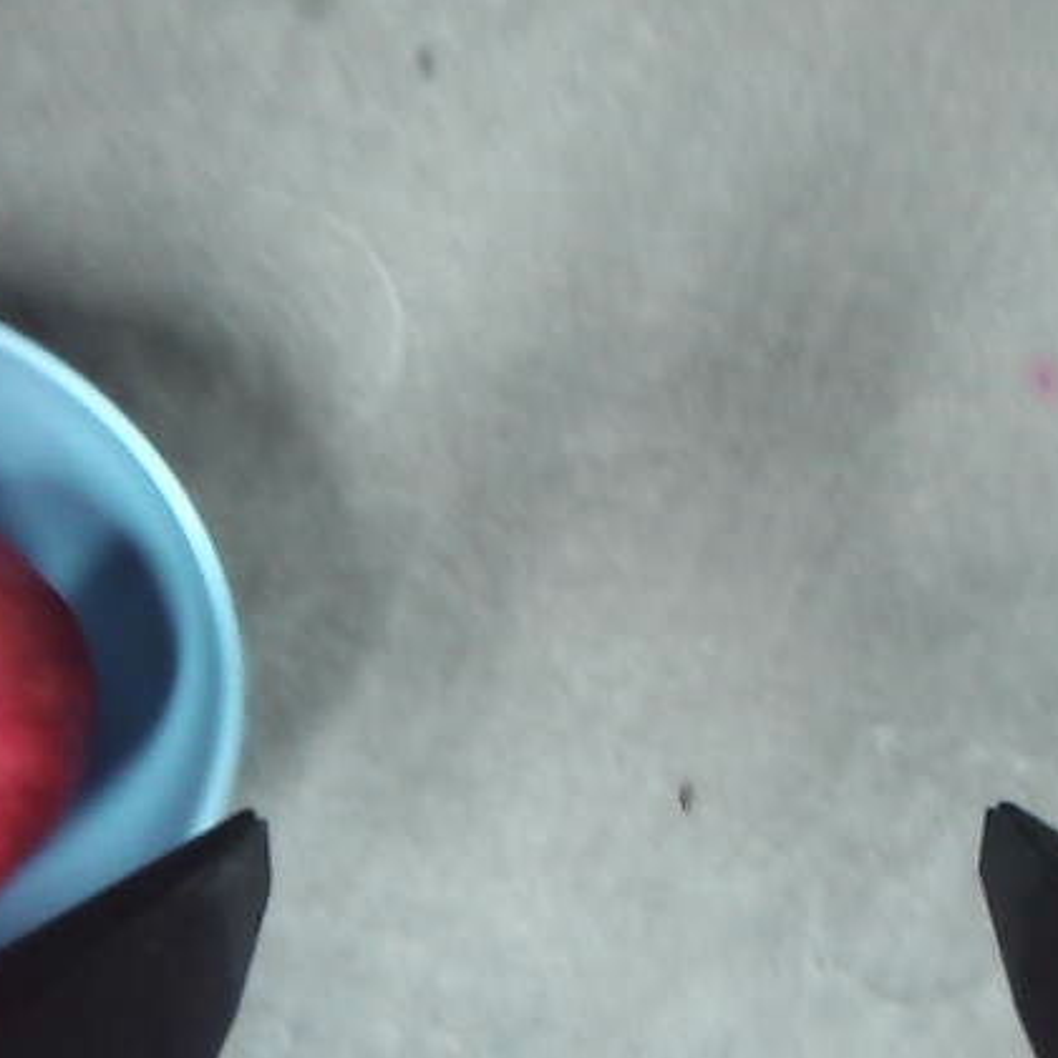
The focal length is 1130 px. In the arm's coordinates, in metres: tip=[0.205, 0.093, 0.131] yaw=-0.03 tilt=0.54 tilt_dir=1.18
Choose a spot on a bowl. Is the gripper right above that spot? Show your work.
Bowl: pixel (182, 648)
Going straight down, the gripper lands at: (513, 785)
Gap right in the image ≈ -0.062 m
Gap up in the image ≈ 0.025 m
Image right, in the arm's axes = (cos(yaw), sin(yaw)) = (cos(-0.03), sin(-0.03)) = (1.000, -0.030)
Image up, in the arm's axes = (-sin(yaw), cos(yaw)) = (0.030, 1.000)
Move = gap right × image right + gap up × image up = -0.062 × (1.000, -0.030) + 0.025 × (0.030, 1.000) = (-0.061, 0.027) m
Goal = tip + move = (0.205, 0.093) + (-0.061, 0.027) = (0.144, 0.120) m
Distance to move = √((-0.061)² + 0.027²) = 0.067 m
Lined up (within 0.02 m)? 0.067 ≥ 0.02, so no
